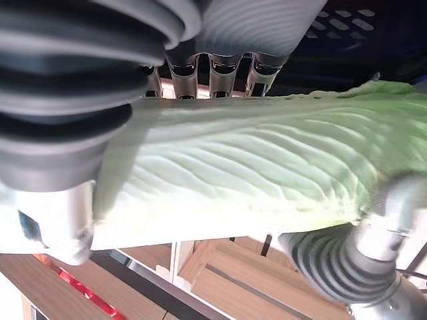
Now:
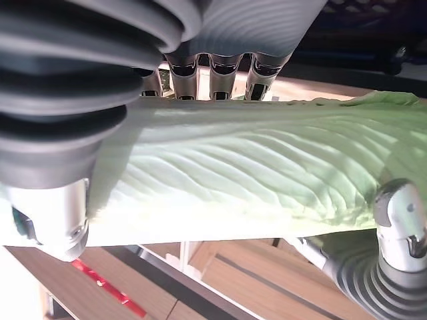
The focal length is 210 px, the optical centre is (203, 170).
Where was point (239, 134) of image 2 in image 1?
moved
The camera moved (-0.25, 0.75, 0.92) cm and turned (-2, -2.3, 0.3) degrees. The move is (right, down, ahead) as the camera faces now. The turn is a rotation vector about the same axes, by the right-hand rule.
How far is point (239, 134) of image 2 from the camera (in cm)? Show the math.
Same point in image 1: it moved, so can't triangulate
Depth ≈ 10.0 cm
